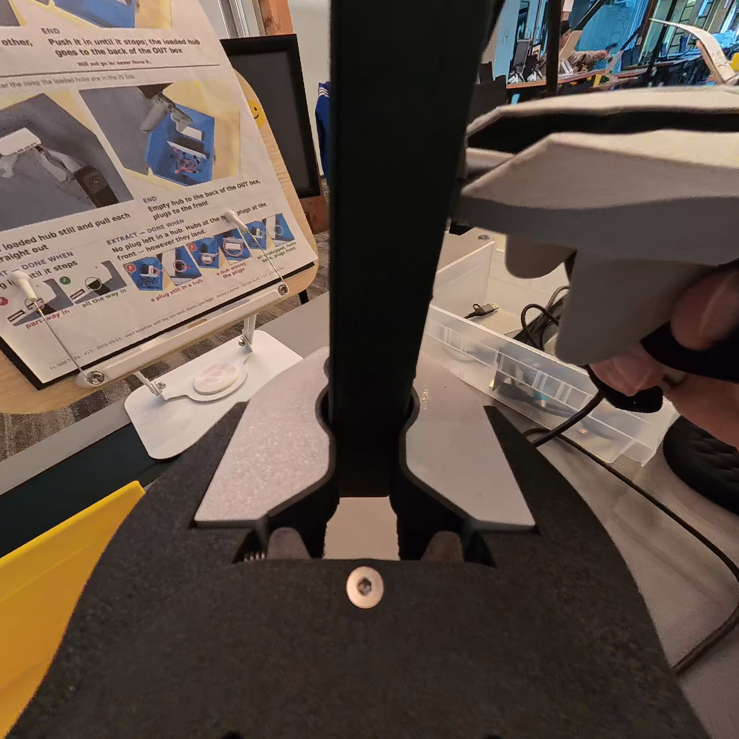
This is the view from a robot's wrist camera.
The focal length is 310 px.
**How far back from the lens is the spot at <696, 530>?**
26.1 cm

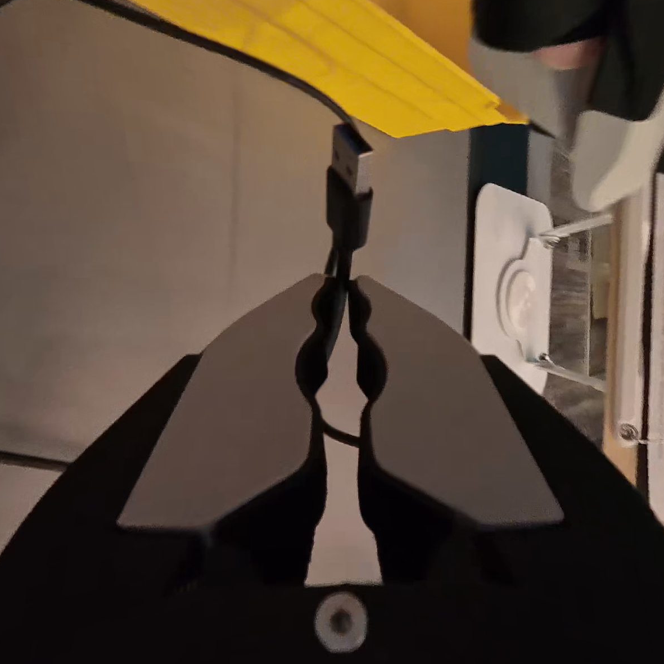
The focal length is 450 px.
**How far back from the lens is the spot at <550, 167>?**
52.2 cm

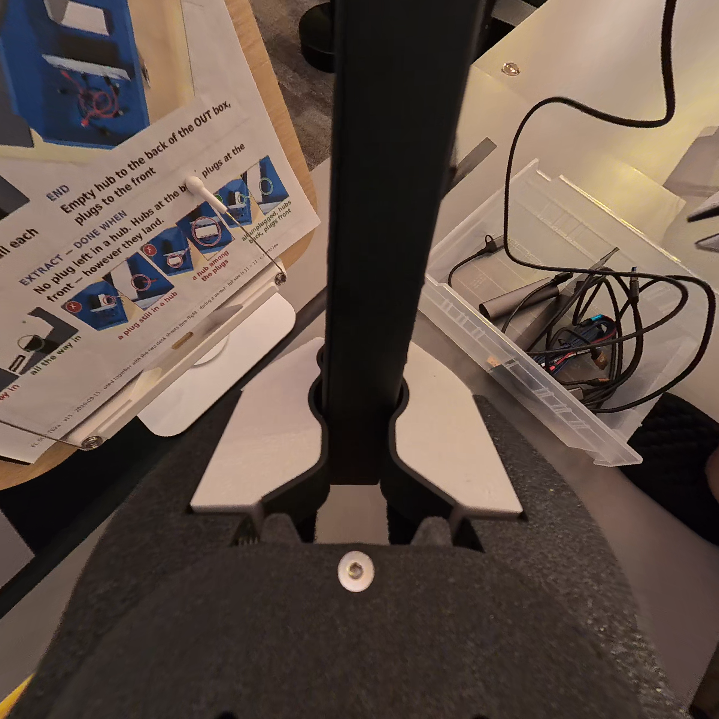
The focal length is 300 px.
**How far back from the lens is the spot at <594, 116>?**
49.8 cm

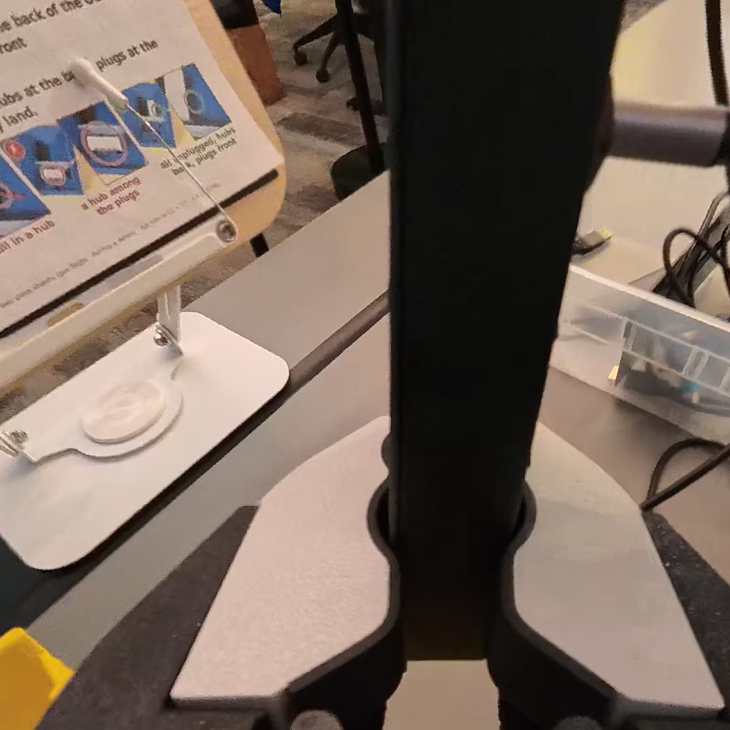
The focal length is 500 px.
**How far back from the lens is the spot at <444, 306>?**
6.3 cm

